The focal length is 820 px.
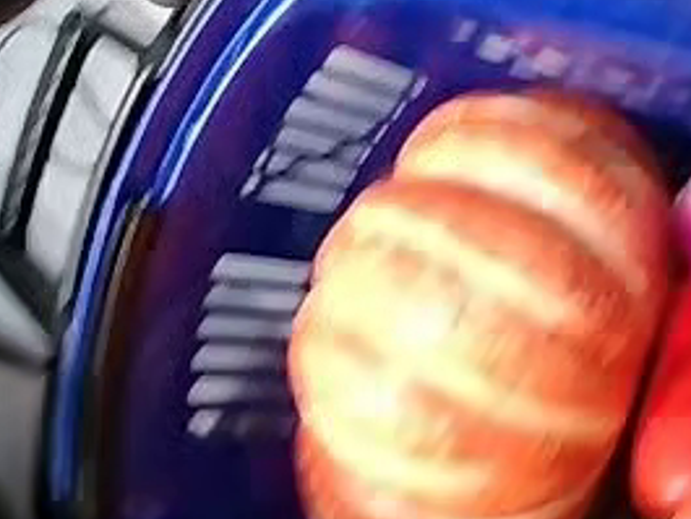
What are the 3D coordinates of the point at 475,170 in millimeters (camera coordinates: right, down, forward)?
(52, -36, 324)

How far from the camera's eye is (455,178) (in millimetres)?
330

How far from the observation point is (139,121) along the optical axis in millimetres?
337

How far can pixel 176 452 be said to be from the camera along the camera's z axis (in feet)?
1.320

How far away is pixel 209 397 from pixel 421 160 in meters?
0.163

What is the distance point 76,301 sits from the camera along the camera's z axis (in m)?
0.368

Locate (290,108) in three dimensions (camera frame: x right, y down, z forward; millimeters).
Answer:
(-25, -69, 367)

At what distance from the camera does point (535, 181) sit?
0.313 meters

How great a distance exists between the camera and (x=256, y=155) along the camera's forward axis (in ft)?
1.237

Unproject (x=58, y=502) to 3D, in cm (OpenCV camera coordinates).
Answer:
(-12.5, 10.4, 36.8)

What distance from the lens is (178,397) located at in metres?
0.404

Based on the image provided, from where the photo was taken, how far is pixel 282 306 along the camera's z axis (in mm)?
423

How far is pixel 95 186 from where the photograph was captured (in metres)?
0.354
